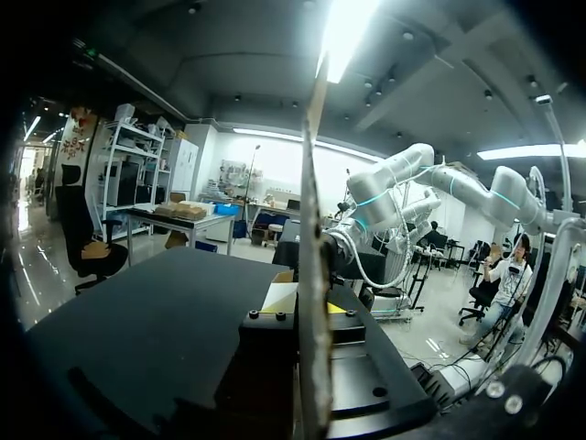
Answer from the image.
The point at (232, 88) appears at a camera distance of 3.2 m.
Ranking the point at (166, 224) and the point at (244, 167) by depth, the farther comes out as the point at (244, 167).
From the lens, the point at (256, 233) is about 3.8 m away.
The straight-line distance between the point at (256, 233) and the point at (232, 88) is 3.3 m.
